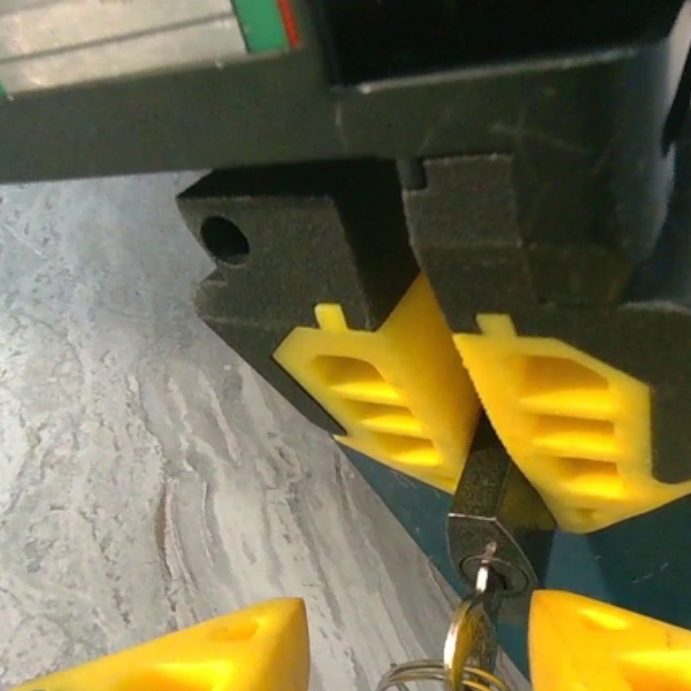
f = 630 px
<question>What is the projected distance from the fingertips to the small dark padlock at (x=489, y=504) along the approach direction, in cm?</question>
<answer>~0.5 cm.</answer>
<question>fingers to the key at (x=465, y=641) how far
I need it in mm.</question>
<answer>~7 mm.</answer>
